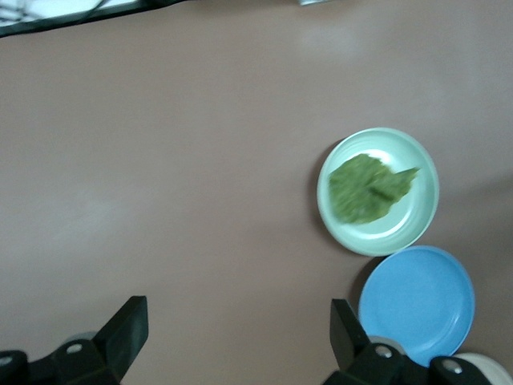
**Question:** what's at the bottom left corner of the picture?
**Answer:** a black gripper finger

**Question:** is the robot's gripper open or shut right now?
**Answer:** open

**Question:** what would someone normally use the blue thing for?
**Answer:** it's a dish, normally used for holding or serving food.

**Question:** Sideways move to line up with the lettuce at (x=367, y=187), please. (Unit: mm) A rough figure will do. Just the number. Use signs: + is left.
**Answer:** -185

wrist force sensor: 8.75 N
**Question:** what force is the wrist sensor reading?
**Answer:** the wrist force sensor reads 8.75 N.

**Question:** What is the vertical displacement of the lettuce at (x=367, y=187) from the gripper axis in the gripper's frame in mm? A rough figure will do. Just the number. Positive means down.
**Answer:** -46

**Question:** The lettuce at (x=367, y=187) — how far ahead of the fingertips along the approach axis in mm? A rough figure will do. Just the number.
**Answer:** 342

